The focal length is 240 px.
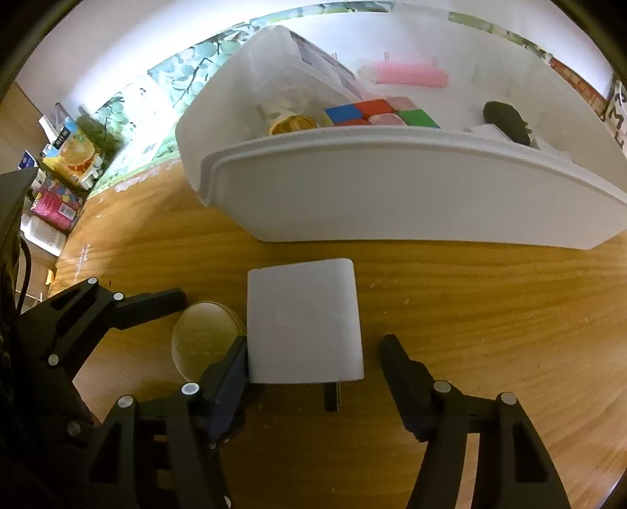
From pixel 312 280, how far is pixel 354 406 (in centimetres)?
7.1

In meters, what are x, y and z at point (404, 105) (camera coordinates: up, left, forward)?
(0.095, -0.049, 0.104)

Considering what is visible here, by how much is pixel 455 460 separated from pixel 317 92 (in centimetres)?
17.6

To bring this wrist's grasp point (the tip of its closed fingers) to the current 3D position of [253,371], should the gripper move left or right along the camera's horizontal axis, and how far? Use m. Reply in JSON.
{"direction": "left", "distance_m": 0.029}

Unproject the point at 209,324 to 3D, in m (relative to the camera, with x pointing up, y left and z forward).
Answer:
(-0.027, 0.060, 0.124)

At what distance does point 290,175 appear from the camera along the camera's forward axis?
8.0 centimetres

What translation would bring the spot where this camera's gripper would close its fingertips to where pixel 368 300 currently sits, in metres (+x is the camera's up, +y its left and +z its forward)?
(0.023, -0.028, 0.002)

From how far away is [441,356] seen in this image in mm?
114

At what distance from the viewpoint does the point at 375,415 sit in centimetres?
11.0

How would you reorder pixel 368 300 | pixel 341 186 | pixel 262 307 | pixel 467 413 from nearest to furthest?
pixel 467 413 → pixel 341 186 → pixel 262 307 → pixel 368 300

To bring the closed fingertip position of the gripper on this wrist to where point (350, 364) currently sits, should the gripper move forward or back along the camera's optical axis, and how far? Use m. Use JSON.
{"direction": "back", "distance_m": 0.035}

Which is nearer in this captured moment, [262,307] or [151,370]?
[262,307]

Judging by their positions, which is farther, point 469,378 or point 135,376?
point 135,376

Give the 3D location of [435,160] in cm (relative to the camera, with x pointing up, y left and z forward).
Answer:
(3.8, -3.9, 6.6)

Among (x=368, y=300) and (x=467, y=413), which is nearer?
(x=467, y=413)

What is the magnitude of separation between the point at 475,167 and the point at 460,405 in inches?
3.17

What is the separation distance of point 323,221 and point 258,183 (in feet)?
0.14

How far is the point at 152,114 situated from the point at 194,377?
37.2cm

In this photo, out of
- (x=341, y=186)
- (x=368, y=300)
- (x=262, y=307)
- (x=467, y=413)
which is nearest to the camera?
(x=467, y=413)

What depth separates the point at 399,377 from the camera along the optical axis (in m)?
0.09

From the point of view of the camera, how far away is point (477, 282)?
0.12 metres

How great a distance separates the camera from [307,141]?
0.209ft

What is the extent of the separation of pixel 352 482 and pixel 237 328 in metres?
0.11

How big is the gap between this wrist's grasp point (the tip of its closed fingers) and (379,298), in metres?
0.04

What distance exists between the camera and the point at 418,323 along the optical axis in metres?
0.12

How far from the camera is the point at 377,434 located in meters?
0.11

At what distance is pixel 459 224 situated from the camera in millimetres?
108
